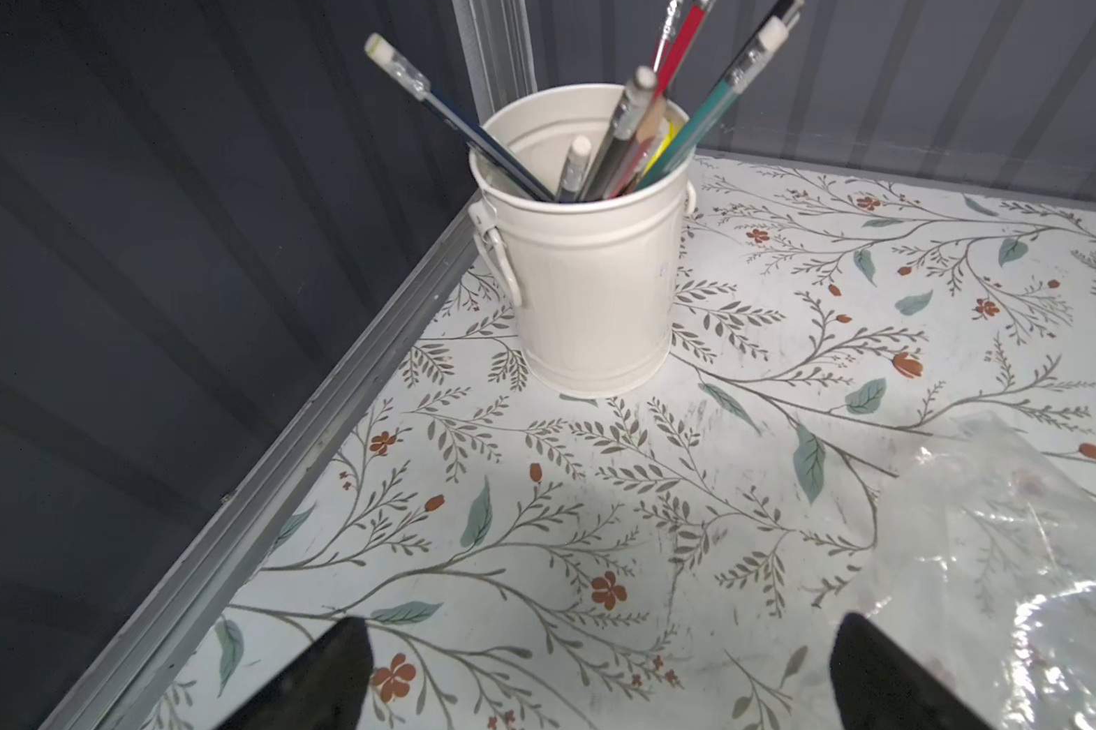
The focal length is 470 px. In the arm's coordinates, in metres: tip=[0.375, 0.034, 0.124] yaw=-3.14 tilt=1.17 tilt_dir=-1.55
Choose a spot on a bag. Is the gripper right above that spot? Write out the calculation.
Bag: pixel (1053, 572)
Going straight down, the gripper lands at: (611, 711)
Error right in the picture: about 0.188 m
Error up in the picture: about 0.044 m
Picture right, in the arm's axes = (cos(yaw), sin(yaw)) = (cos(-3.14), sin(-3.14)) = (-1.000, -0.002)
Picture up, in the arm's axes = (-sin(yaw), cos(yaw)) = (0.002, -1.000)
Move = error right * picture right + error up * picture up = 0.188 * (-1.000, -0.002) + 0.044 * (0.002, -1.000) = (-0.188, -0.044) m
New position = tip + move = (0.375, 0.034) + (-0.188, -0.044) = (0.187, -0.010) m
Distance to move = sqrt((-0.188)^2 + (-0.044)^2) = 0.193 m
Lined up (within 0.02 m)? 0.193 >= 0.02, so no
